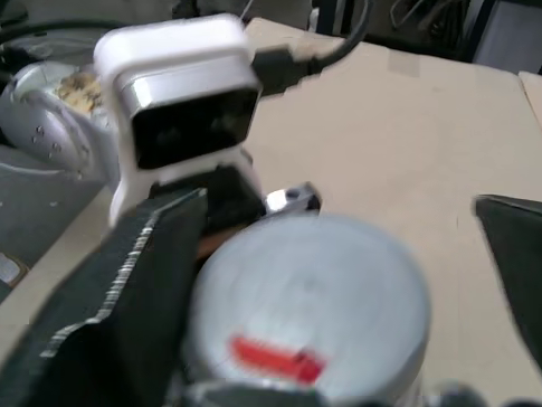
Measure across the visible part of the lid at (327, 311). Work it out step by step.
True size ≈ 4.6 cm
Opposite edges: (194, 285), (428, 332)
Apparent size = sqrt((428 - 194)^2 + (332 - 285)^2) = 239 px
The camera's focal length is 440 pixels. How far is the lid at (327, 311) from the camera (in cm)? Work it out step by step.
Depth = focal length * true size / apparent size = 440 * 4.6 / 239 = 8.5 cm
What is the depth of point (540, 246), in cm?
7.7
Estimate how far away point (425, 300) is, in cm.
8.7
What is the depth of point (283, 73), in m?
0.17
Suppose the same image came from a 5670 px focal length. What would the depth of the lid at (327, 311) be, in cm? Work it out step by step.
Depth = focal length * true size / apparent size = 5670 * 4.6 / 239 = 109.1 cm
